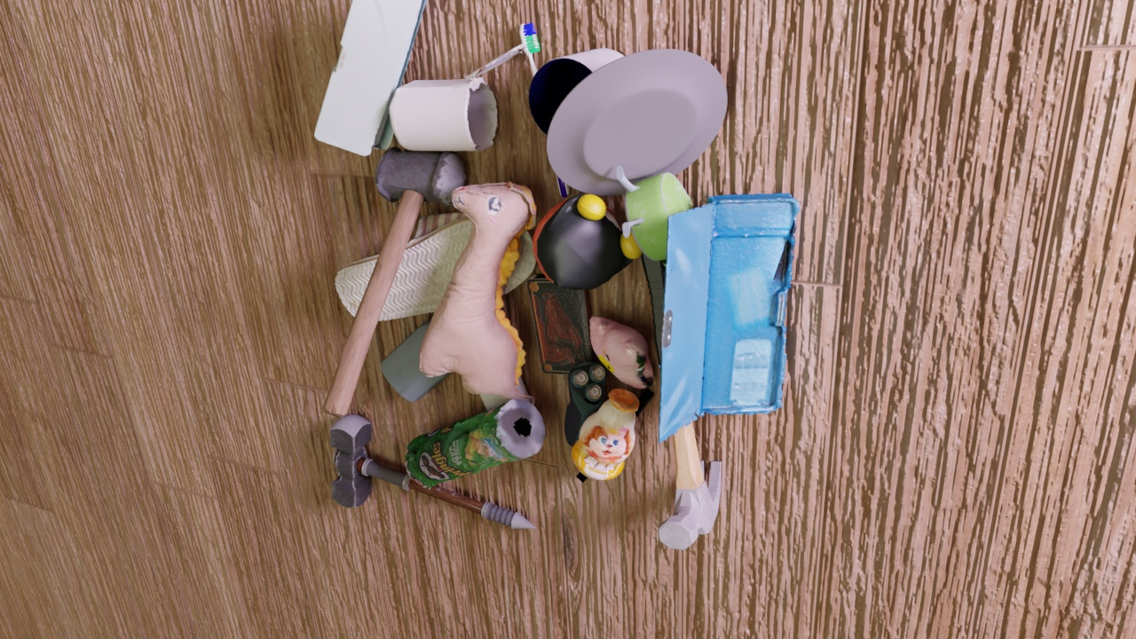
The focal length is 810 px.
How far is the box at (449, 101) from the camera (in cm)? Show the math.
Opposite edges: (392, 97), (526, 53)
Physical span across the line of sight ≈ 15.0 cm
Apparent span = √((526 - 392)² + (97 - 53)²) = 141 px
Distance = focal length × physical span / apparent span = 810 × 15.0 / 141 = 86.2 cm
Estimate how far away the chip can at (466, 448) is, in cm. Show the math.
Opposite edges: (405, 466), (543, 420)
Physical span across the line of sight ≈ 18.5 cm
Apparent span = √((543 - 405)² + (466 - 420)²) = 145 px
Distance = focal length × physical span / apparent span = 810 × 18.5 / 145 = 103.3 cm
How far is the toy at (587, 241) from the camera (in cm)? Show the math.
Opposite edges: (554, 207), (603, 284)
Physical span across the line of sight ≈ 9.7 cm
Apparent span = √((603 - 554)² + (284 - 207)²) = 91 px
Distance = focal length × physical span / apparent span = 810 × 9.7 / 91 = 86.3 cm
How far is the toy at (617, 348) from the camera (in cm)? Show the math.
Opposite edges: (589, 319), (653, 381)
Physical span across the line of sight ≈ 10.0 cm
Apparent span = √((653 - 589)² + (381 - 319)²) = 89 px
Distance = focal length × physical span / apparent span = 810 × 10.0 / 89 = 91.0 cm
